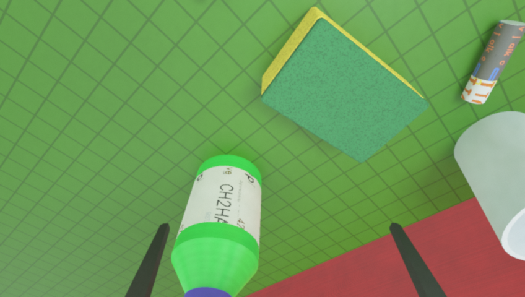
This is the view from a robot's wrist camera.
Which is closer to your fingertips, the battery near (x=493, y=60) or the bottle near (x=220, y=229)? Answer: The bottle.
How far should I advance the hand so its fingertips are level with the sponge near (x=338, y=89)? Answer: About 0.076 meters.
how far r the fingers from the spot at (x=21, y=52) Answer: About 0.210 meters.
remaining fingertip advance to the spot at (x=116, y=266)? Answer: About 0.116 meters.
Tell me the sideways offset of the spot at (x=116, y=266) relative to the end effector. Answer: Left 0.191 meters.
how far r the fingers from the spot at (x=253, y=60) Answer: About 0.118 meters.
